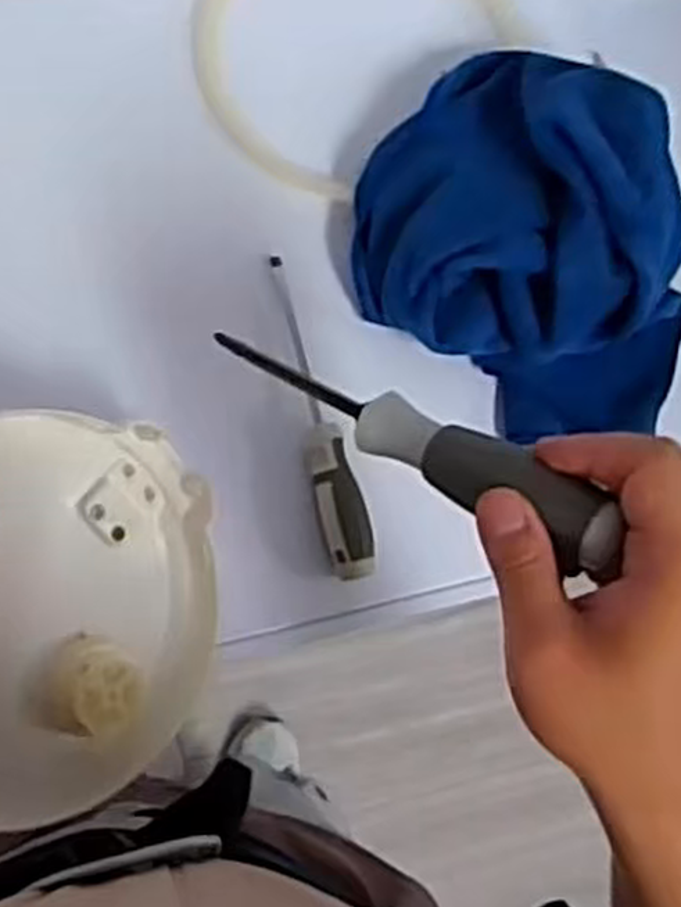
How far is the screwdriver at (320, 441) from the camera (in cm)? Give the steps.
Opposite edges: (267, 258), (363, 578)
Actual size across the view ≈ 18.9 cm
Apparent size = √((363 − 267)² + (578 − 258)²) = 334 px
Focal length ≈ 1100 px
Distance from the camera = focal length × actual size ÷ apparent size = 1100 × 18.9 ÷ 334 = 62.2 cm
